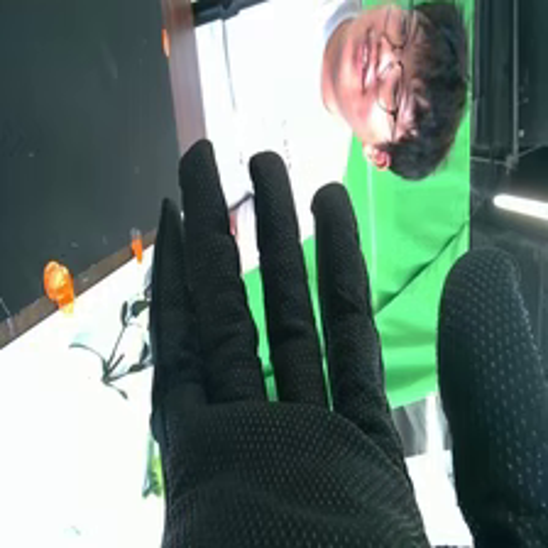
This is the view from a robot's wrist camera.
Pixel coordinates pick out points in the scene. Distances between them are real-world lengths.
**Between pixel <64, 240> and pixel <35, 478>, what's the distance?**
Around 77 mm, point to point.

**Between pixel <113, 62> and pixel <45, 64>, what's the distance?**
Around 71 mm, point to point.

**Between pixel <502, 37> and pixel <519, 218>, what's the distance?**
Around 1031 mm, point to point.

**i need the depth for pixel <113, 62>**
Pixel <113, 62> sits about 231 mm away.

